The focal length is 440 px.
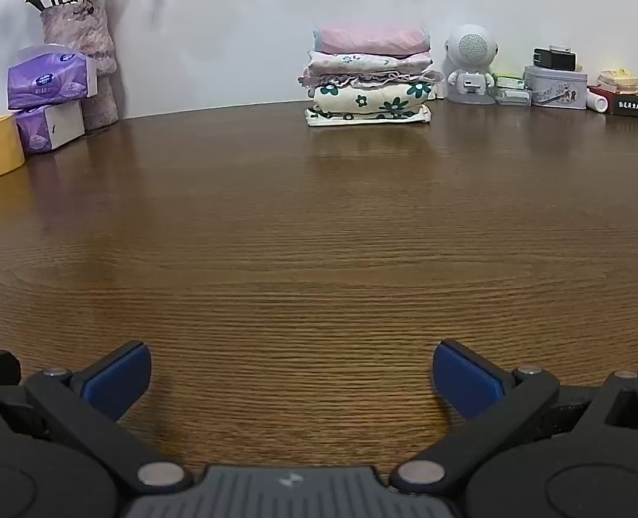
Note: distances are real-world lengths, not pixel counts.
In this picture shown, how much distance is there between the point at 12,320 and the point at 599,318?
1.008 feet

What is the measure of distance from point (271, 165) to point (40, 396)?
36.2 cm

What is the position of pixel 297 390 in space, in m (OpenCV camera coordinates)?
(-0.008, 0.050, 0.164)

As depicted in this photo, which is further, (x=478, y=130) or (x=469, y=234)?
(x=478, y=130)

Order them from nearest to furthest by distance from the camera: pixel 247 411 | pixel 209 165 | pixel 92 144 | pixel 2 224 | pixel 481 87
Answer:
1. pixel 247 411
2. pixel 2 224
3. pixel 209 165
4. pixel 92 144
5. pixel 481 87

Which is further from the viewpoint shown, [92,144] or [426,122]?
[92,144]

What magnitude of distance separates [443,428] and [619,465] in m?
0.095

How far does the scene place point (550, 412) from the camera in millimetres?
78

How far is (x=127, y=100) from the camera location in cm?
77.4

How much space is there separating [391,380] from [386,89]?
0.445 m

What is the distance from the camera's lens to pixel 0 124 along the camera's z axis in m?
0.480

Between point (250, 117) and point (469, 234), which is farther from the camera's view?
point (250, 117)

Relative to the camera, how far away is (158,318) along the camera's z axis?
8.18 inches

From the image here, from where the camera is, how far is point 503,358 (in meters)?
0.170

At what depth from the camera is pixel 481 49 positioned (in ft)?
2.024

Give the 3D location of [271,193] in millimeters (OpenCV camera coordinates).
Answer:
(-37, -52, 347)

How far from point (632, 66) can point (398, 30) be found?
530mm

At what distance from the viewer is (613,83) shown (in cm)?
61.9

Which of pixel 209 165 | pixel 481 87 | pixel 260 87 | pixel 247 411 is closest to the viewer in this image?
pixel 247 411

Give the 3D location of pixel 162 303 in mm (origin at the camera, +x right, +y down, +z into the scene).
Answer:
(-80, 24, 220)

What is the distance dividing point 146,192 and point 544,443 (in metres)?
0.378

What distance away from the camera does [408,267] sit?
23.8 cm

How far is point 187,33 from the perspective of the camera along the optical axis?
2.321ft
